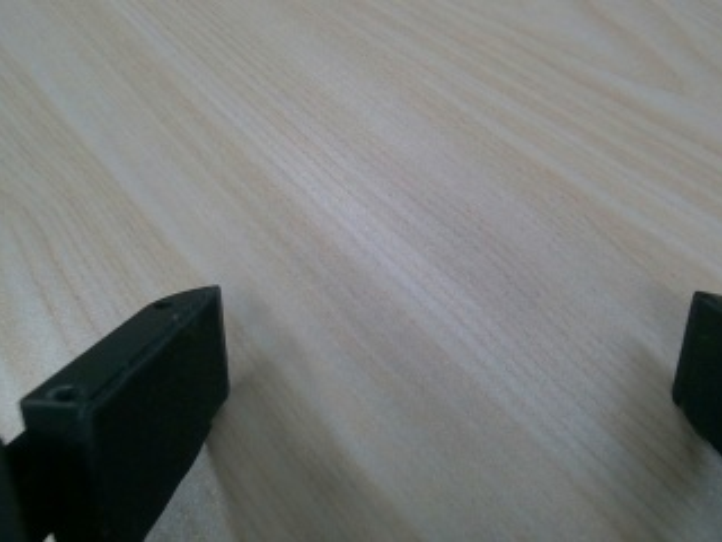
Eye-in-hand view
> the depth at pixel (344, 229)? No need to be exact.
~12cm.
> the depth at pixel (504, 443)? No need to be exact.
~9cm.
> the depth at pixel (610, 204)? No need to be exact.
~11cm.
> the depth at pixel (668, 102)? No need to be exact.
~13cm.
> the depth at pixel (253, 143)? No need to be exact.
~13cm.
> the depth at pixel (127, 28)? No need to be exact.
~16cm.
